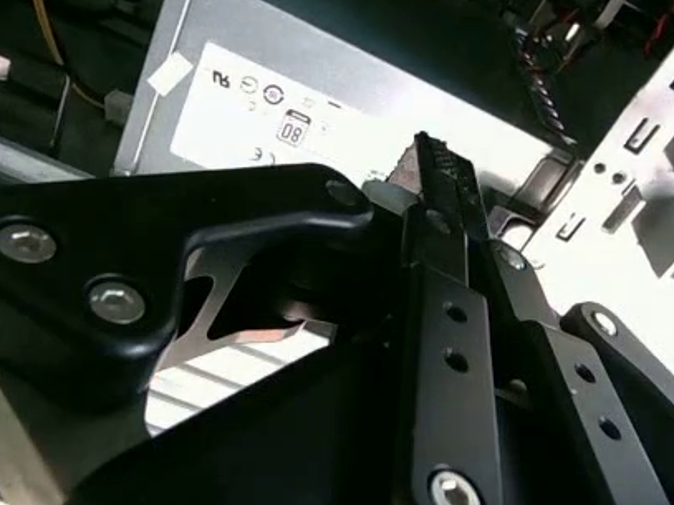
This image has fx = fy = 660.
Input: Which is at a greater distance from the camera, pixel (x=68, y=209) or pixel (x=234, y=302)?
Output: pixel (x=234, y=302)
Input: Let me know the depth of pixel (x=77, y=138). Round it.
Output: 25 centimetres
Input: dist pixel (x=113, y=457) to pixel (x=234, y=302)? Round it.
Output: 5 centimetres
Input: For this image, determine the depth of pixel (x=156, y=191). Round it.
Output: 10 centimetres
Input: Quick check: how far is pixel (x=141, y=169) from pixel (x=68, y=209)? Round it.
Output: 15 centimetres
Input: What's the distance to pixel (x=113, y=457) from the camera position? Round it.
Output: 7 centimetres
